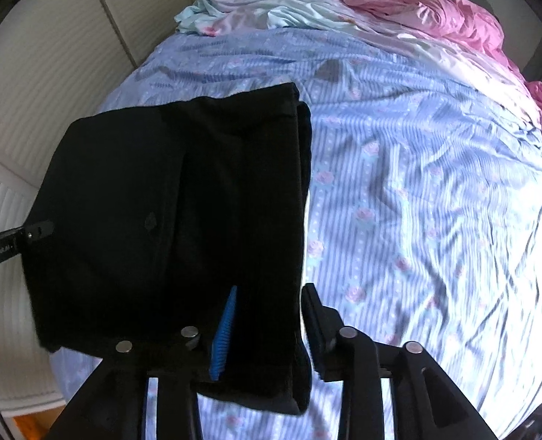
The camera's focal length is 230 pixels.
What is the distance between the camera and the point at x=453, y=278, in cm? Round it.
about 20 cm

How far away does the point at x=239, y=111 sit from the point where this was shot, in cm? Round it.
about 16 cm

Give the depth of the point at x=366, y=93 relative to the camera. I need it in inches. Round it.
about 10 in

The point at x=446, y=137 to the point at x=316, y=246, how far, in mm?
about 292 mm

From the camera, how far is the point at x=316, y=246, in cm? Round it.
about 23 cm

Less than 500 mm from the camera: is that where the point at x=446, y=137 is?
yes

